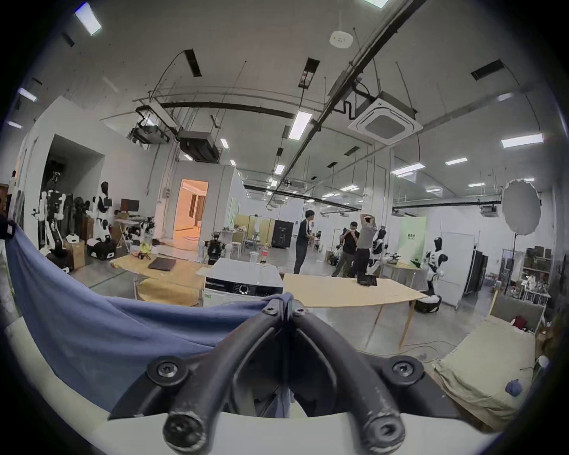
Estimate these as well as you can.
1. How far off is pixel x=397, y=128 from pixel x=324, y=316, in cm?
339.2cm
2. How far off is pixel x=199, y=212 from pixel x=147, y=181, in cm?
232.6cm
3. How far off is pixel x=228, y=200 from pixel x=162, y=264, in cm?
491.4cm
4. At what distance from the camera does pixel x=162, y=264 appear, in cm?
126.7cm
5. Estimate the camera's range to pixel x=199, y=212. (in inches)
232.8in
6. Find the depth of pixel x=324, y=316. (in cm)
240.0cm
